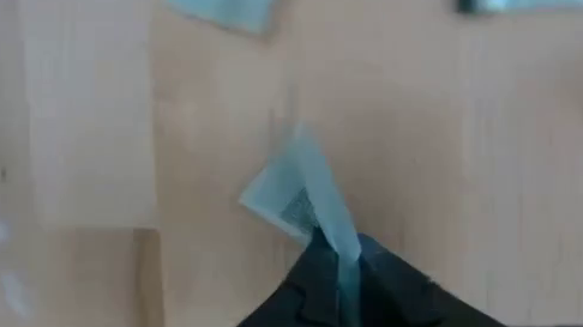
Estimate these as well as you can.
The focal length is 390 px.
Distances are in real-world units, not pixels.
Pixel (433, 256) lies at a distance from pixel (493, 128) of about 0.034 metres.
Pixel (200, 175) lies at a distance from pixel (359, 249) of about 0.045 metres.
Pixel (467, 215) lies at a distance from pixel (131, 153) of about 0.089 metres.
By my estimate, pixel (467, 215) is 0.093 metres from the camera.
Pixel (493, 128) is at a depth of 0.091 metres.
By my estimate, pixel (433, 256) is 0.095 metres from the camera.
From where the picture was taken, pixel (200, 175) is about 0.105 metres away.
